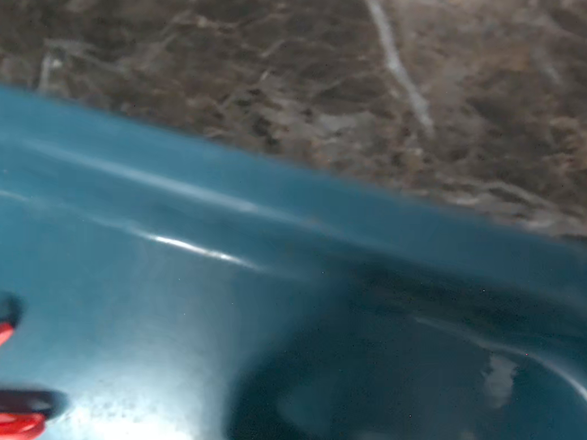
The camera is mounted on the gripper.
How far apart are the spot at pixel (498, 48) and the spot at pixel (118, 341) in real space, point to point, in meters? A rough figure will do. Roughly 0.12 m.
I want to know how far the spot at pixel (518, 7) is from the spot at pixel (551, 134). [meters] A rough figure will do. Roughly 0.03 m.
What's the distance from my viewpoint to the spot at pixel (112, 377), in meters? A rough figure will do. Roughly 0.10 m.
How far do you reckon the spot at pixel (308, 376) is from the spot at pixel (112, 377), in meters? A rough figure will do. Roughly 0.06 m.
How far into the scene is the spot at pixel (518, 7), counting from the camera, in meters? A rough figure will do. Roughly 0.11 m.
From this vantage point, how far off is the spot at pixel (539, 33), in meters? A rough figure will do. Roughly 0.11 m.
